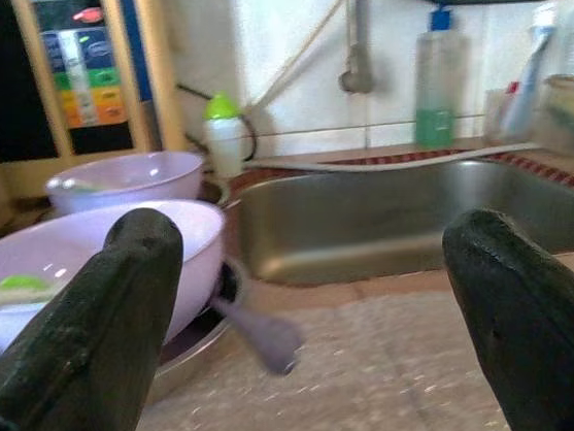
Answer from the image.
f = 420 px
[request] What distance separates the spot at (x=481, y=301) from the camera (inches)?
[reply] 3.3 in.
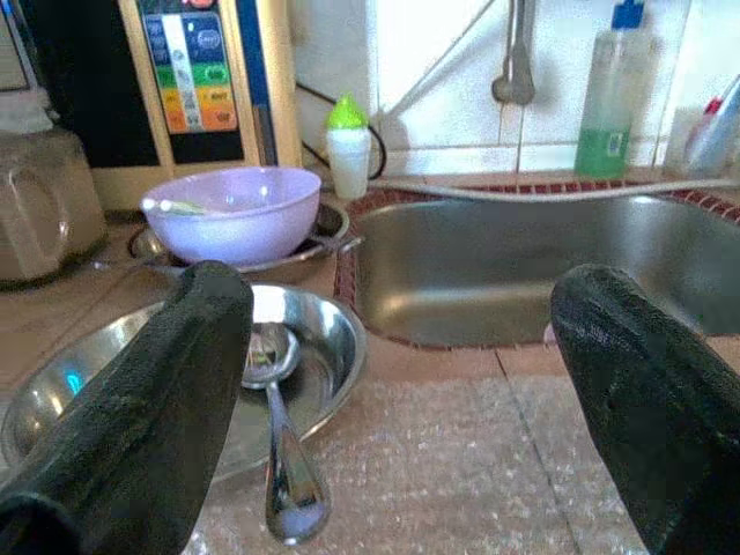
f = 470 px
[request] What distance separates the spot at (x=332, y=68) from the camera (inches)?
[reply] 22.5 in.
